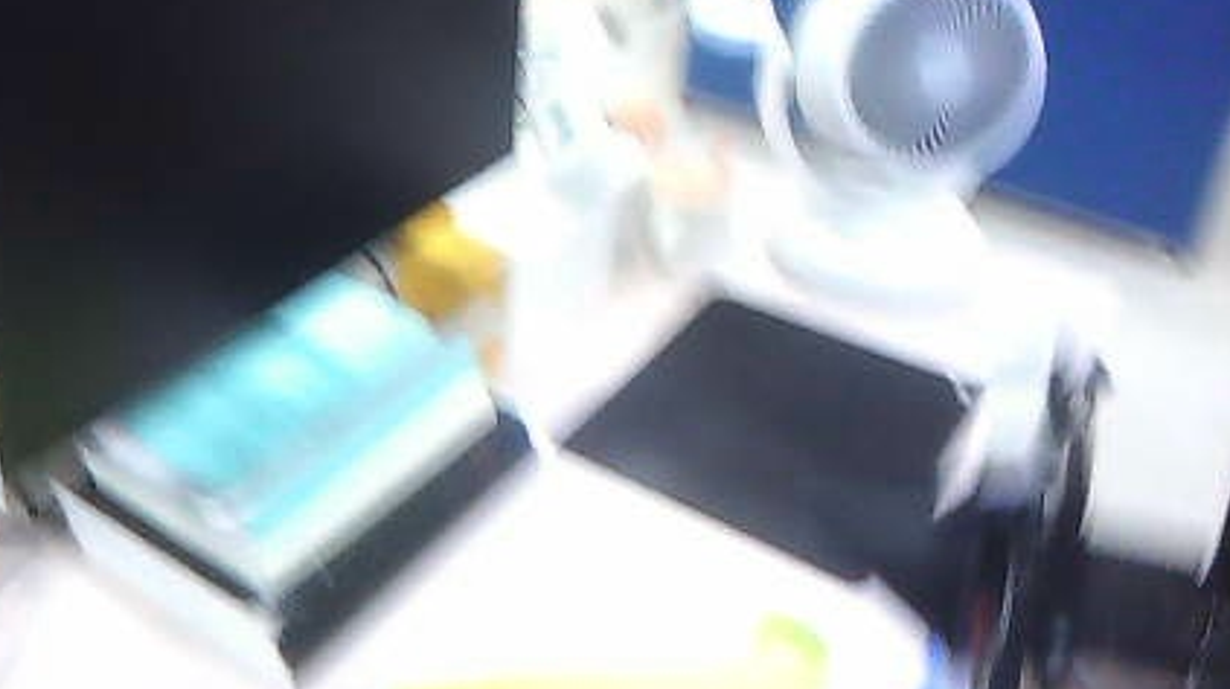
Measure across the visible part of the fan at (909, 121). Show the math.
Real size ≈ 24.3 cm
Endpoints: (760, 103), (1028, 136)
Size in pixels = √((1028 − 760)² + (136 − 103)²) = 270 px
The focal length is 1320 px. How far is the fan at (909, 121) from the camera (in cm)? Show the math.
Depth = focal length × real size / size in pixels = 1320 × 24.3 / 270 = 118.8 cm
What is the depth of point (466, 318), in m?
1.060
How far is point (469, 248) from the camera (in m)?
1.106
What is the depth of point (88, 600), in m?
0.925
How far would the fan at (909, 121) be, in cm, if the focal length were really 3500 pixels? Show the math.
Depth = focal length × real size / size in pixels = 3500 × 24.3 / 270 = 315.0 cm
